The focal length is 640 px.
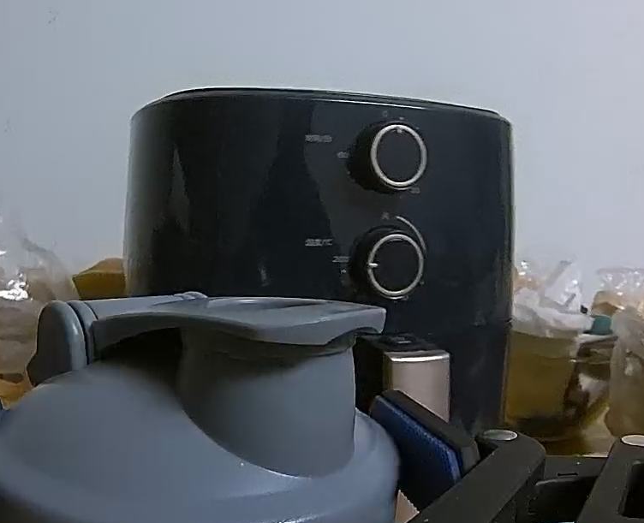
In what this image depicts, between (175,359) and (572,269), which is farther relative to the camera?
(572,269)

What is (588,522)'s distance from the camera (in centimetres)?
7.5

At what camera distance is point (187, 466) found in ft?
0.308

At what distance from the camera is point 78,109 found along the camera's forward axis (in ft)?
2.313

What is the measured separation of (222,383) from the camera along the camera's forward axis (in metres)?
0.100

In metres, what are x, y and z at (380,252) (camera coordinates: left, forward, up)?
(-0.031, 0.338, 0.004)

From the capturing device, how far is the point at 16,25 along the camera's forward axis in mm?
667

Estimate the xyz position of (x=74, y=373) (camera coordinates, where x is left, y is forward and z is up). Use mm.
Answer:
(46, 112, -21)

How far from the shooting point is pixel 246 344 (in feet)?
0.330

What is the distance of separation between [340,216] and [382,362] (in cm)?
8.1

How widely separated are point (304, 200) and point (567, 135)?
75.8 centimetres

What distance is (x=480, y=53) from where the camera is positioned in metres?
0.886

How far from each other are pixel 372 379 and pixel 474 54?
0.697 m

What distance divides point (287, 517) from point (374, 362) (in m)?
0.229

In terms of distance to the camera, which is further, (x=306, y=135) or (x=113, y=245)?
(x=113, y=245)

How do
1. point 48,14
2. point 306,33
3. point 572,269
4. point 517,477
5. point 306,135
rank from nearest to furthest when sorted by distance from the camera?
1. point 517,477
2. point 306,135
3. point 572,269
4. point 48,14
5. point 306,33

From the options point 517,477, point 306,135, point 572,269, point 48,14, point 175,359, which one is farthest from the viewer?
point 48,14

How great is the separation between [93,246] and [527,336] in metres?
0.498

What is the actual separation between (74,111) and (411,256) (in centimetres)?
52.4

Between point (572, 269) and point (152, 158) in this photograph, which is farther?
point (572, 269)

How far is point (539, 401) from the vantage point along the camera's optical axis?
23.23 inches

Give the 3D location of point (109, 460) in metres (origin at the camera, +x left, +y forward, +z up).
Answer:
(0.032, 0.093, -0.032)

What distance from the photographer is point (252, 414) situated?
0.099 metres
